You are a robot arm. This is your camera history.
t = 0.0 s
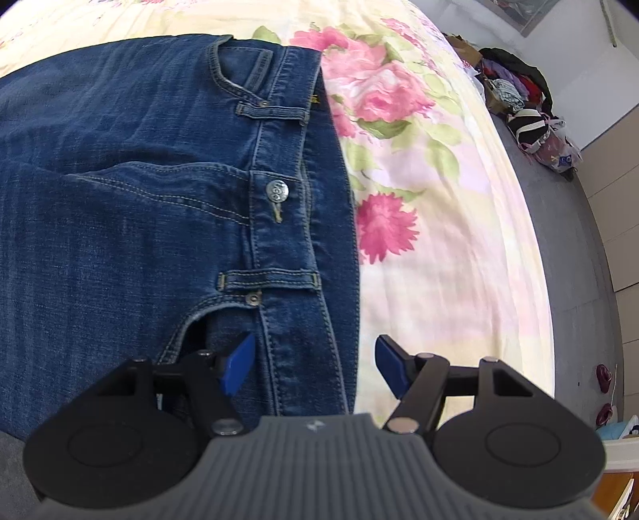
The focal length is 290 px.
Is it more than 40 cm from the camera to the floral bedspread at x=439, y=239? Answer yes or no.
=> No.
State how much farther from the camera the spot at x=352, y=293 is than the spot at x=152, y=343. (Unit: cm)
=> 4.8 cm.
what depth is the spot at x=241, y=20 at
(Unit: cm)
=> 27.8 cm.
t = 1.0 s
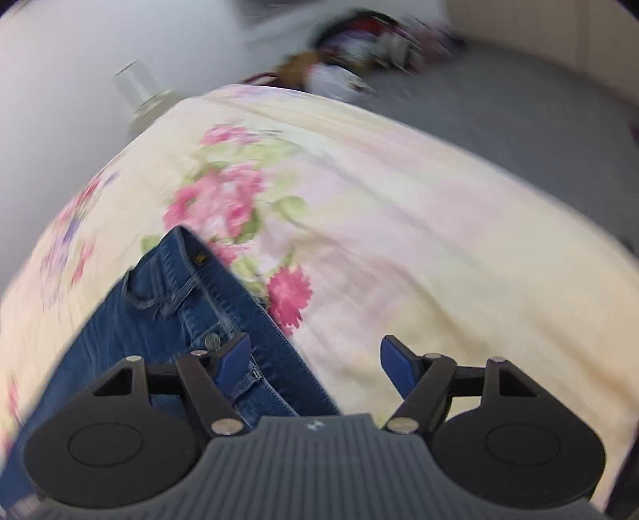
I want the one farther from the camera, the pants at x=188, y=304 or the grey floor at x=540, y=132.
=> The grey floor.
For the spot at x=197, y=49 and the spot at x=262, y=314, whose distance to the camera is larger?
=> The spot at x=197, y=49.
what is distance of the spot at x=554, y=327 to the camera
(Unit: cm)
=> 18.4 cm.
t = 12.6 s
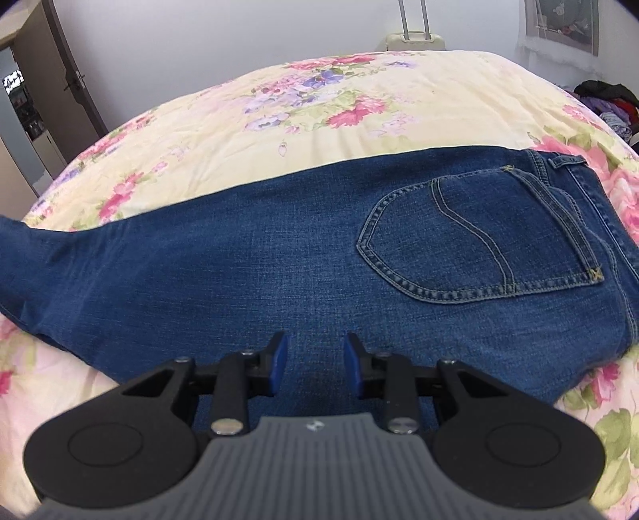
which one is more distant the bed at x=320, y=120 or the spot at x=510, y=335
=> The bed at x=320, y=120.
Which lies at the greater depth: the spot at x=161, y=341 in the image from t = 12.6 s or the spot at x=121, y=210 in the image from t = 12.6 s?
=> The spot at x=121, y=210 in the image from t = 12.6 s.
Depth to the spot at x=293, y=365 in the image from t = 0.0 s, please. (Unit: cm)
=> 15.2 cm.
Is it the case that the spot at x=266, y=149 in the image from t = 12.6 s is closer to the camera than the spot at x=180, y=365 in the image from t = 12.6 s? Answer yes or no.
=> No.
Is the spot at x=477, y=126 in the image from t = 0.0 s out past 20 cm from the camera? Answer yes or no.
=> Yes.
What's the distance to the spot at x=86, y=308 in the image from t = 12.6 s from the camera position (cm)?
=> 24.6 cm.
